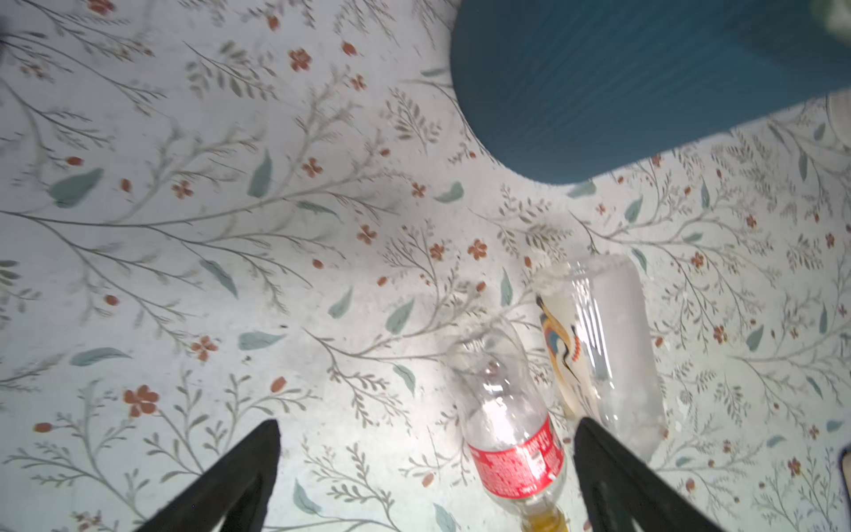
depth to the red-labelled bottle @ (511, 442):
18.7 centimetres
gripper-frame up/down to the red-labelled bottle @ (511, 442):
down: 8.9 centimetres
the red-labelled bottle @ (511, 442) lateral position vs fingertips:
right: 5.5 centimetres
